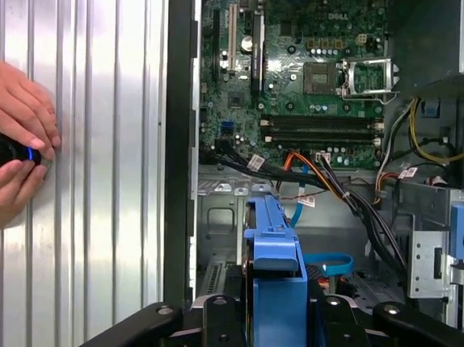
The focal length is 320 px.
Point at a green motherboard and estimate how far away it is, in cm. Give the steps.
Position in the image: (297, 110)
Opposite edges: (286, 151), (297, 1)
Apparent span = √((297 − 286)² + (151 − 1)²) = 150 px
True span ≈ 20.2 cm
Depth = focal length × true span / apparent span = 320 × 20.2 / 150 = 43.1 cm
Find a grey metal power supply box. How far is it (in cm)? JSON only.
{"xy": [450, 11], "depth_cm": 30.2}
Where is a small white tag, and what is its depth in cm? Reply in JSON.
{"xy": [256, 161], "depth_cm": 35.5}
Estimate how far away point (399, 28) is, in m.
0.403
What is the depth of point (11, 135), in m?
0.382
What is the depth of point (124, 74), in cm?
44.2
